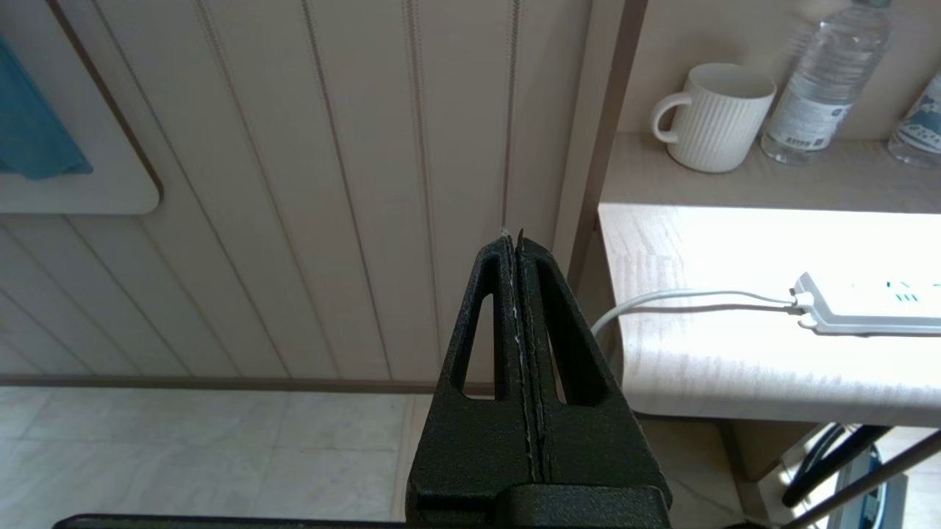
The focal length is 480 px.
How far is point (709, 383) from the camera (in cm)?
37.7
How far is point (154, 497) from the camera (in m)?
0.95
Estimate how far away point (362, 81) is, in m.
0.58
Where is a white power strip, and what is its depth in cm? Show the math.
Pixel: (877, 303)
Edge pixels: (867, 334), (868, 275)
Size in pixels = √((868 - 867)² + (334 - 275)²) = 59 px
Physical size ≈ 5.0 cm
Depth = focal length × physical size / size in pixels = 480 × 5.0 / 59 = 40.7 cm
